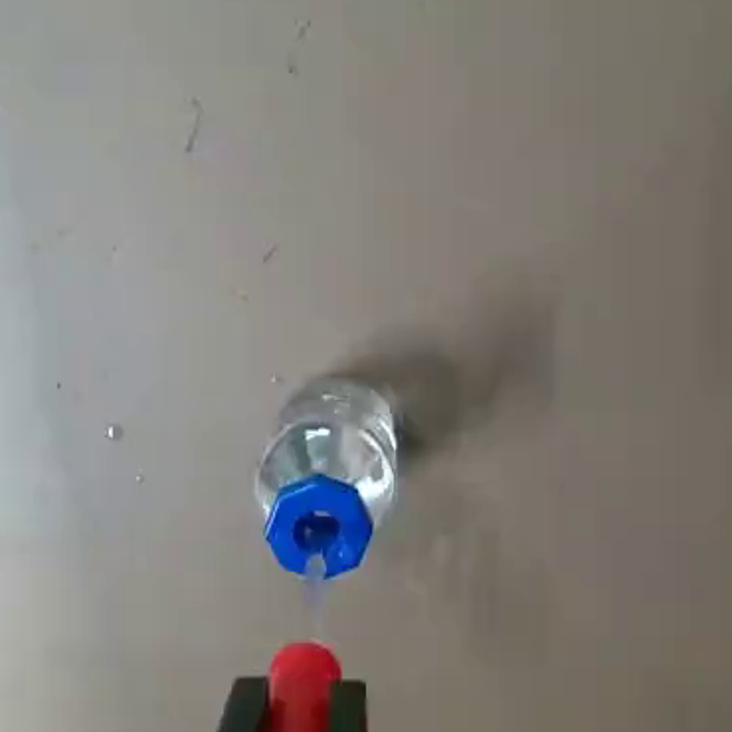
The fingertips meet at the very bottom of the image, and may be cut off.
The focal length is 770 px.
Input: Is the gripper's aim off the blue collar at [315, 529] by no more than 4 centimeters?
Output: Yep.
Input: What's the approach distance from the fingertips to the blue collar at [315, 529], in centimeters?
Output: About 11.1 centimeters.
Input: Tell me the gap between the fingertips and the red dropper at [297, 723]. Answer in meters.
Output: About 0.016 meters.
